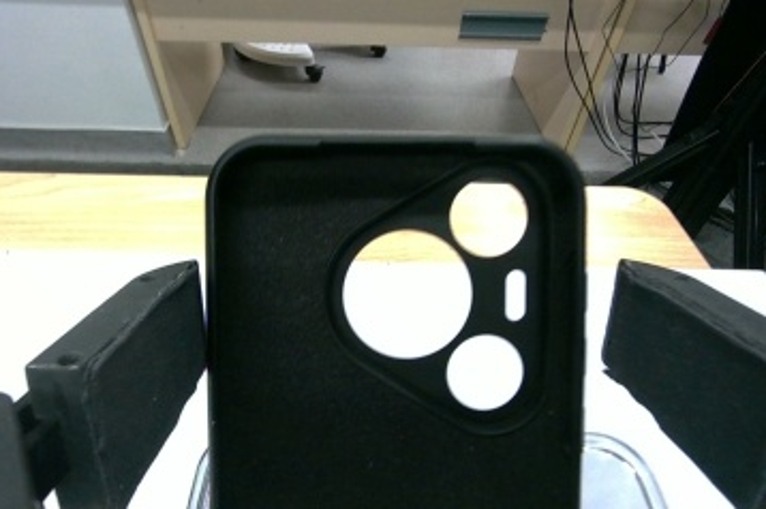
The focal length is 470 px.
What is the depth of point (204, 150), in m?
1.44
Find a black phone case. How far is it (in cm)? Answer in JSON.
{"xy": [345, 430], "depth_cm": 10.2}
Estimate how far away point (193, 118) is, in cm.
150.0
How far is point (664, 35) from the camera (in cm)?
114.5
